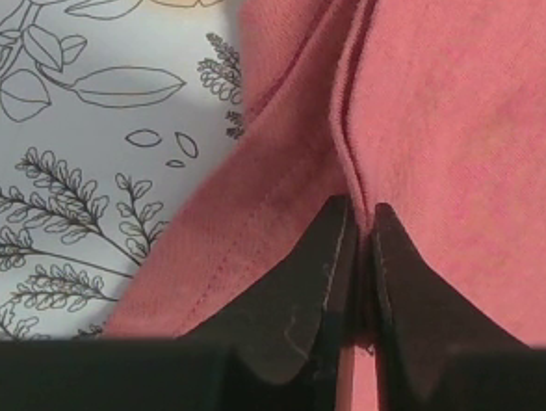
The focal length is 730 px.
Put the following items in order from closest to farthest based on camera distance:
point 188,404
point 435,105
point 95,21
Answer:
point 188,404, point 95,21, point 435,105

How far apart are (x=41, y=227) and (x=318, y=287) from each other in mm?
75

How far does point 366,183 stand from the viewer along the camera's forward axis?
151mm

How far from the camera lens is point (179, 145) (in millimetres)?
152

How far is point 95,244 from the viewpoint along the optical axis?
0.512ft

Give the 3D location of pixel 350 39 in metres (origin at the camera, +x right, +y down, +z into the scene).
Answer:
(0.015, -0.033, 0.141)

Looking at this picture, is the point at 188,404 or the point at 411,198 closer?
the point at 188,404

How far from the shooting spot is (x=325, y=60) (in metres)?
0.144

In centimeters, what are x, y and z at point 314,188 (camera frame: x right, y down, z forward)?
(0.9, -0.4, 15.7)

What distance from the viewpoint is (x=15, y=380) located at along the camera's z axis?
3.5 centimetres

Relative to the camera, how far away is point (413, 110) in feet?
0.517

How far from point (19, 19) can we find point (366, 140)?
0.070m

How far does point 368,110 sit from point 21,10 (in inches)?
2.67

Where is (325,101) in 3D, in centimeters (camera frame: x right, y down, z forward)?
(1.1, -2.1, 14.7)

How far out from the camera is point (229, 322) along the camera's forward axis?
87mm

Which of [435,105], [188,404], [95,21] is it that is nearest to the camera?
[188,404]

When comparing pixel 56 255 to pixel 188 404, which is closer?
pixel 188 404

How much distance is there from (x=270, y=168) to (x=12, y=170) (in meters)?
0.049

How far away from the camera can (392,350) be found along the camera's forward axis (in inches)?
3.02

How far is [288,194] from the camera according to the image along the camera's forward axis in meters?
0.157

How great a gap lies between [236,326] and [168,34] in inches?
2.96

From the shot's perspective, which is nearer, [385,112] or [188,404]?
[188,404]
